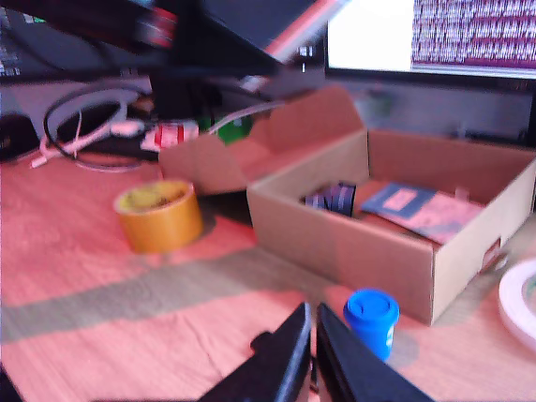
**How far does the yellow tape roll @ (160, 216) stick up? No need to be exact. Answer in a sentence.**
In this pose, the height of the yellow tape roll @ (160, 216) is 51 mm.

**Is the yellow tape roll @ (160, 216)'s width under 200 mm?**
yep

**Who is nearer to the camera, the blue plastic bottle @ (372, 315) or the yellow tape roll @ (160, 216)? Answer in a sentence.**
Of the blue plastic bottle @ (372, 315) and the yellow tape roll @ (160, 216), the lower depth value goes to the blue plastic bottle.

